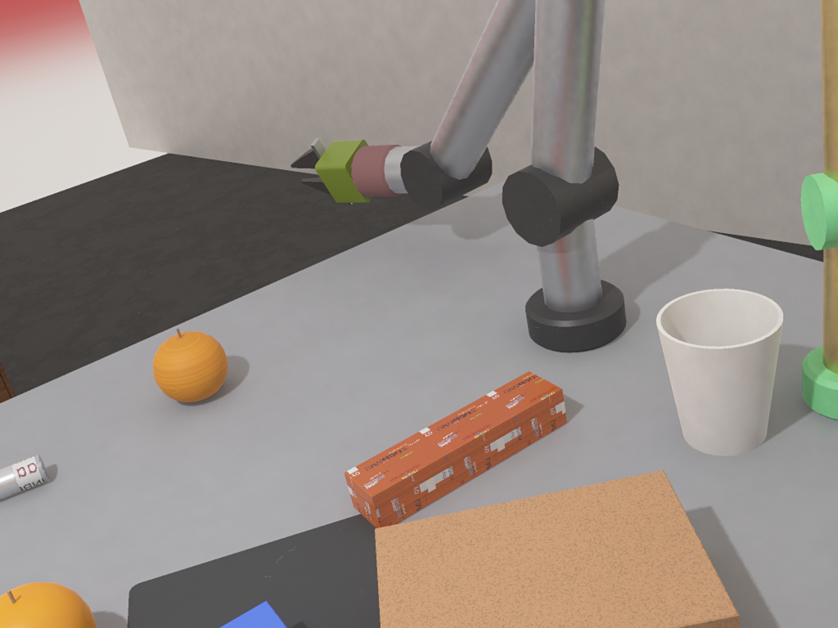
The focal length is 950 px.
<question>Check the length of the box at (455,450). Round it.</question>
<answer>About 20 cm</answer>
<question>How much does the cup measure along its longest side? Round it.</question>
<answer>About 13 cm</answer>
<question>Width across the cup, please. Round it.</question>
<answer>About 8 cm</answer>
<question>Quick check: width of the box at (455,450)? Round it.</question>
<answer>About 5 cm</answer>
